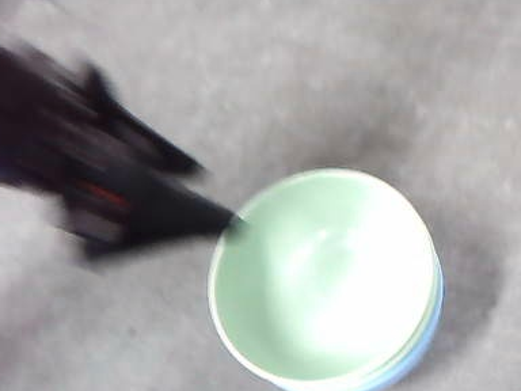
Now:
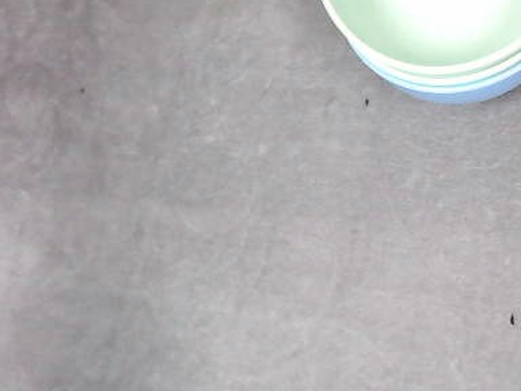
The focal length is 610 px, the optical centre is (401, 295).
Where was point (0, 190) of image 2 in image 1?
[163, 310]
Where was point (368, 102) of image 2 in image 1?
out of view
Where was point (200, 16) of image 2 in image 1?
hidden
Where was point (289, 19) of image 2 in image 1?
[466, 226]
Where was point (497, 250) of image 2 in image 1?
out of view
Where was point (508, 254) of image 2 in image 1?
out of view
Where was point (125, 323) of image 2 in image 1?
out of view
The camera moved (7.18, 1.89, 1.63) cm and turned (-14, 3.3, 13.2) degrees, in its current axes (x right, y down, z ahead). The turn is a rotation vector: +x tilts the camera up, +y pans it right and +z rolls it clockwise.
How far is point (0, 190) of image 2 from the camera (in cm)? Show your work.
Same point in image 1: (163, 310)
Lens distortion: small
Without the rotation = (163, 310) rotated by (14, -3.3, -13.2) degrees = (111, 220)
Disparity in x = 111 − 0 = 111 px
Pixels from centre = 111 − 401 = -290 px
Depth = (focal length × move right − pixels from centre × move ahead) ÷ disparity = (610 × 7.18 − (-290) × 1.63) ÷ 111 = (4379.8 − (-472.7)) ÷ 111 = 4852.5 ÷ 111 = 43.7 cm
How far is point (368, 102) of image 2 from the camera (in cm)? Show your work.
Same point in image 1: out of view, so can't triangulate
Depth ≈ 38.7 cm
